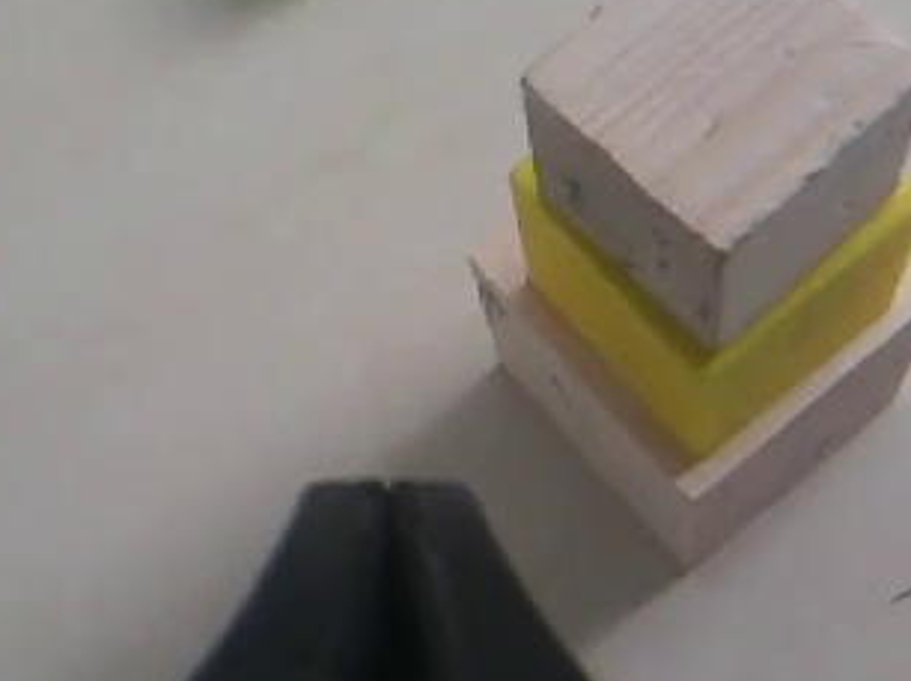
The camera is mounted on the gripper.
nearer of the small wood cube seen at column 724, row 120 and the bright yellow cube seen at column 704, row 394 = the small wood cube
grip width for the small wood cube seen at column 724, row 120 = 0.063 m
